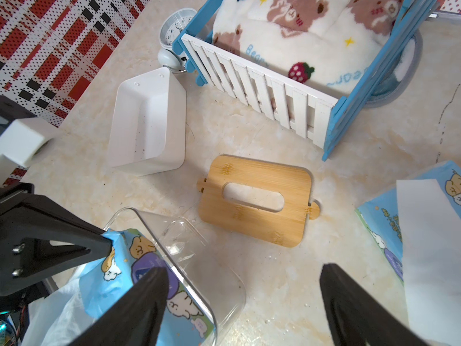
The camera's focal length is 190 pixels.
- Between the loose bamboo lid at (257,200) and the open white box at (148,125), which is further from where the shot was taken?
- The open white box is more distant.
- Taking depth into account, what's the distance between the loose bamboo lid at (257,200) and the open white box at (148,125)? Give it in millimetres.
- Straight line: 290 mm.
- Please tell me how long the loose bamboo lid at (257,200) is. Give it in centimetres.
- Best guess, 20.1 cm.
